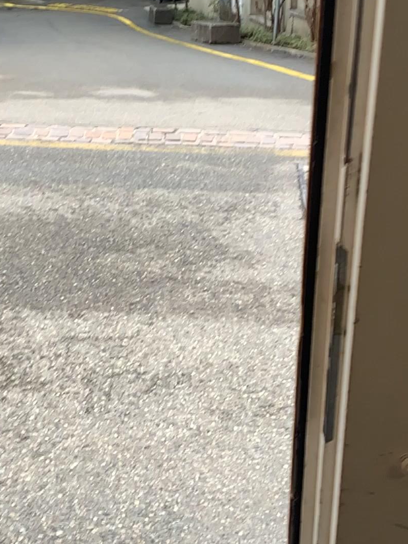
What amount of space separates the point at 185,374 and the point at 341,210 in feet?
7.77

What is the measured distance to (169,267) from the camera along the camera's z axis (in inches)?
158

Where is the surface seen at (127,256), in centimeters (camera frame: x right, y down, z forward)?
(-39, -8, 412)

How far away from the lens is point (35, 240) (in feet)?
14.0

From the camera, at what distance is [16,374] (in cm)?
301

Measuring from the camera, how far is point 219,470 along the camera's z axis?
8.34 feet

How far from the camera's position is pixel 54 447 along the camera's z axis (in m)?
2.61

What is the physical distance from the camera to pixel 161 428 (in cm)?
273

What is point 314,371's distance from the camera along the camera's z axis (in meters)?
0.83

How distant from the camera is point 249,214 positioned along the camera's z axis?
15.5 feet

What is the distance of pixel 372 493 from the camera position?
825 mm

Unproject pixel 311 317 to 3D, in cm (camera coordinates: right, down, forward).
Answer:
(11, 5, 83)

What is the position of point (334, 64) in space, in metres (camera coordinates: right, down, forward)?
(0.11, -0.18, 0.71)
